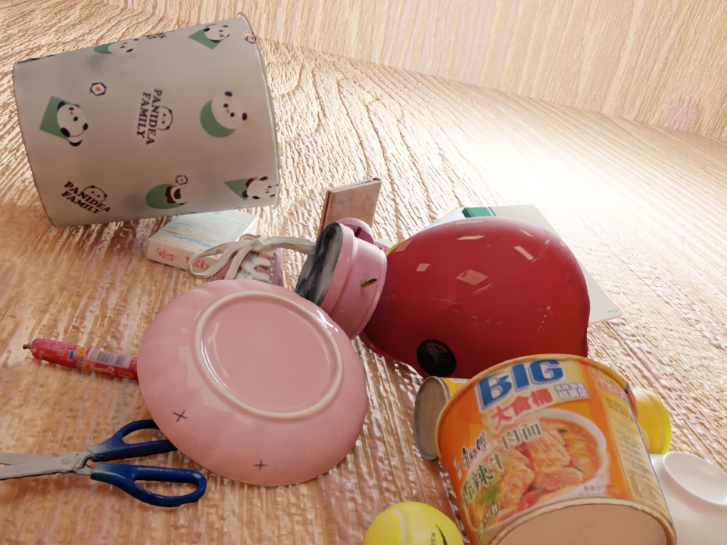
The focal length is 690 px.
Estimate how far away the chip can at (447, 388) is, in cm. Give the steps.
Edge pixels: (414, 418), (670, 420)
Actual span parallel to the image plane ≈ 22.0 cm
Span in the image = √((670 − 414)² + (420 − 418)²) = 256 px
Depth = focal length × actual span / span in the image = 690 × 22.0 / 256 = 59.3 cm
